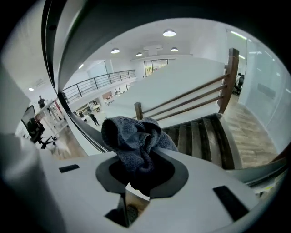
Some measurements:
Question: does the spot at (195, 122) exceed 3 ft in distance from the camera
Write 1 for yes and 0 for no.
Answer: 1

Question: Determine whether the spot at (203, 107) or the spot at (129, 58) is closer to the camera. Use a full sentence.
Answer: Of the two, the spot at (203, 107) and the spot at (129, 58), the one nearest the camera is the spot at (203, 107).

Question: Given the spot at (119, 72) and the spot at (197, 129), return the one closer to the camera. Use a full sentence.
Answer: In the comparison between the spot at (119, 72) and the spot at (197, 129), the closer to the camera is the spot at (197, 129).

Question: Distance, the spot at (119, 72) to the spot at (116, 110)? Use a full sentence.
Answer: The spot at (119, 72) and the spot at (116, 110) sit about 15.3 ft from each other.

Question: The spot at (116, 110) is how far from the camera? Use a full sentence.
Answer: Looking through the camera, the spot at (116, 110) is about 8.9 ft away.

